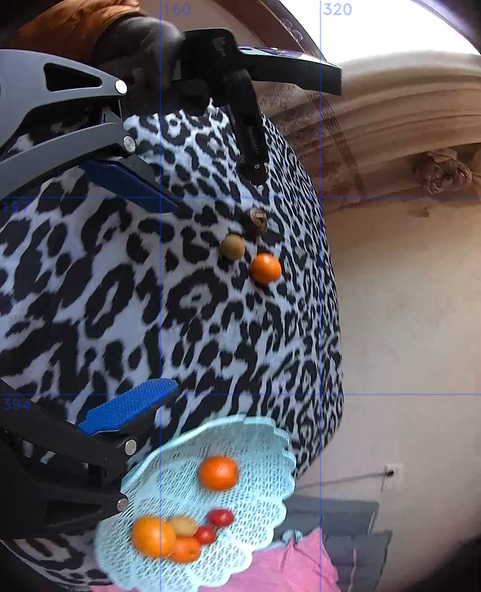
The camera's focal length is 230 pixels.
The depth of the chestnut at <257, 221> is 28.6 cm.
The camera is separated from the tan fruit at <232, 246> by 24.0 cm.
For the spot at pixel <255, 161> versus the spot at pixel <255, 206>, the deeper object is the spot at pixel <255, 206>.
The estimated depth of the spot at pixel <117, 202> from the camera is 16.0 cm.
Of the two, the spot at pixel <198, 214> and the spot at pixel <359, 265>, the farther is the spot at pixel <359, 265>.
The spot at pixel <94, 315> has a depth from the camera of 13.5 cm.
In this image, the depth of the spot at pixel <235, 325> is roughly 24.3 cm.
